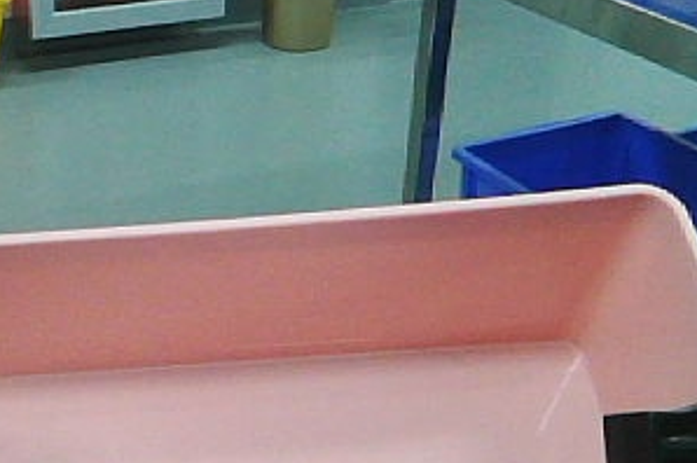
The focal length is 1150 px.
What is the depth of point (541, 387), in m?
0.468
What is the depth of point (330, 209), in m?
0.400
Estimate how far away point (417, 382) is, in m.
0.470
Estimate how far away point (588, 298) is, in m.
0.453
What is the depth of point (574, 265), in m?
0.435
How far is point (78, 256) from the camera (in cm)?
40.7
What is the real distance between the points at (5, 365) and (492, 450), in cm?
19.7
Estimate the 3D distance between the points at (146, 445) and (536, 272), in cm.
16.6
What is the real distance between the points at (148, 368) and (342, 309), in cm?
8.5
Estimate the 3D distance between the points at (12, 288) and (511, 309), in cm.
19.6
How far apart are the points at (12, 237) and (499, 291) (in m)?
0.188
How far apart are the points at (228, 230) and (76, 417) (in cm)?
11.8
